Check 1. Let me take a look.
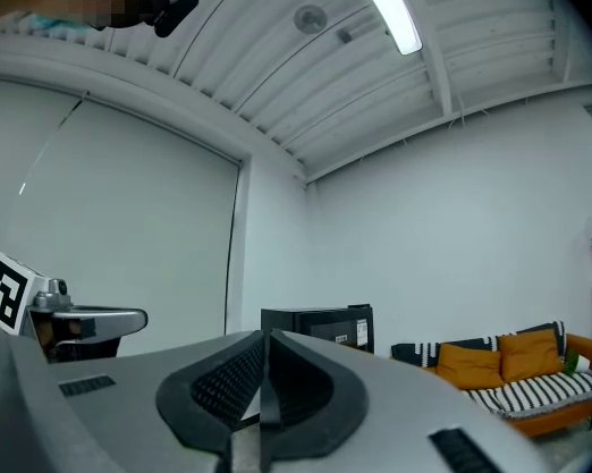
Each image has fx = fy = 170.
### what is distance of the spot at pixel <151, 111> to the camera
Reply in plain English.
The distance from the camera to the spot at pixel <151, 111> is 1.07 meters.

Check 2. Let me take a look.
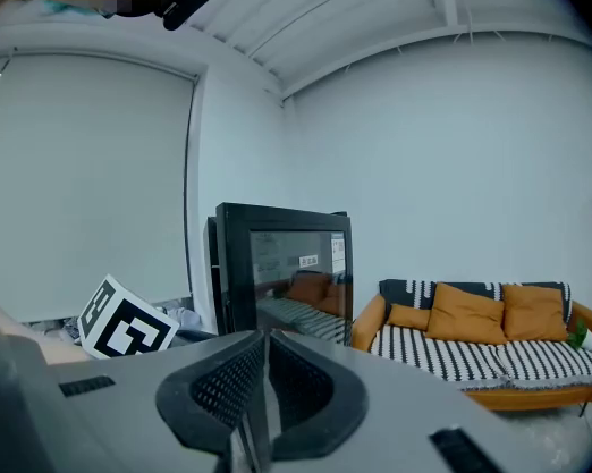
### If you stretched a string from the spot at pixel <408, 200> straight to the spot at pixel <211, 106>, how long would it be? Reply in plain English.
The distance separating the spot at pixel <408, 200> and the spot at pixel <211, 106> is roughly 1.70 meters.

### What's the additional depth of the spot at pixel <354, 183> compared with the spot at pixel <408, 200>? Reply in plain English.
From the viewpoint, the spot at pixel <354, 183> is farther than the spot at pixel <408, 200> by approximately 0.25 meters.

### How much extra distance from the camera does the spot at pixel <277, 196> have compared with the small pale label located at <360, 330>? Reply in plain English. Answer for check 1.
Relative to the small pale label located at <360, 330>, the spot at pixel <277, 196> is further back by 1.27 meters.

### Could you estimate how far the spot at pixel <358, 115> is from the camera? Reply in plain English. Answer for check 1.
The distance between the camera and the spot at pixel <358, 115> comes out to 1.70 meters.

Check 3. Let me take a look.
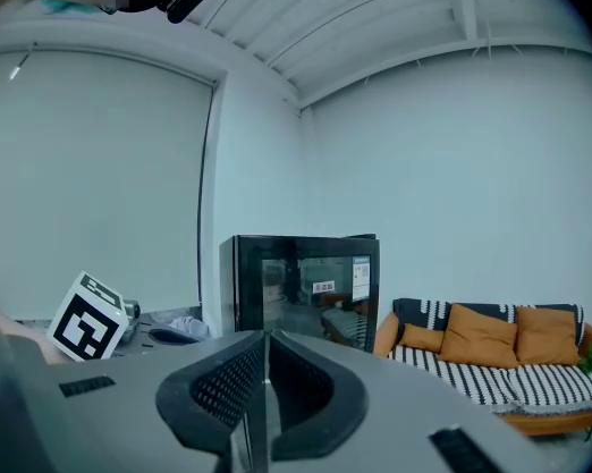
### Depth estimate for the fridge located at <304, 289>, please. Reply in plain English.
The fridge located at <304, 289> lies at roughly 0.35 meters from the camera.

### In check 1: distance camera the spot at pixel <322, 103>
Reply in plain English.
The spot at pixel <322, 103> appears at a camera distance of 1.58 meters.

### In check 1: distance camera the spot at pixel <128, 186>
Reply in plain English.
The spot at pixel <128, 186> appears at a camera distance of 0.93 meters.

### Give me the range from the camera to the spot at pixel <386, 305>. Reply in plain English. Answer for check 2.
Seen from the camera, the spot at pixel <386, 305> lies at a depth of 1.19 meters.

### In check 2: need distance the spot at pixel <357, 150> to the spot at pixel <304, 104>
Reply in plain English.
Between the spot at pixel <357, 150> and the spot at pixel <304, 104>, the distance is 0.91 meters.

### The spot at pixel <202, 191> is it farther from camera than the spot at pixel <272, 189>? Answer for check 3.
no

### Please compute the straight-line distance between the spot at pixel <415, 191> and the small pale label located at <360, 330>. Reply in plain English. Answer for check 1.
The estimated distance from the small pale label located at <360, 330> to the spot at pixel <415, 191> is 1.60 meters.

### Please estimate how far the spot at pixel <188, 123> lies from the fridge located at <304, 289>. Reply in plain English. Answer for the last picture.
The vector from the spot at pixel <188, 123> to the fridge located at <304, 289> has a length of 1.54 meters.

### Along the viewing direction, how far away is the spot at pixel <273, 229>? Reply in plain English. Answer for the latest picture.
Judging by eye, the spot at pixel <273, 229> is 1.41 meters from the camera.

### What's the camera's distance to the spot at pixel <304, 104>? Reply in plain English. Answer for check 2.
The distance from the camera to the spot at pixel <304, 104> is 1.73 meters.

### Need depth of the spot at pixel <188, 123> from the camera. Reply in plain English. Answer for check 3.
The estimated depth of the spot at pixel <188, 123> from the camera is 1.09 meters.

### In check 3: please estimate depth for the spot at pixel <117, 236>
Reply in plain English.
The z-distance from the camera to the spot at pixel <117, 236> is 0.72 meters.

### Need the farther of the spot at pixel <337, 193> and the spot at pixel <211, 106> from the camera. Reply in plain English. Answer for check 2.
From the camera's viewpoint, the farther of the spot at pixel <337, 193> and the spot at pixel <211, 106> is the spot at pixel <337, 193>.

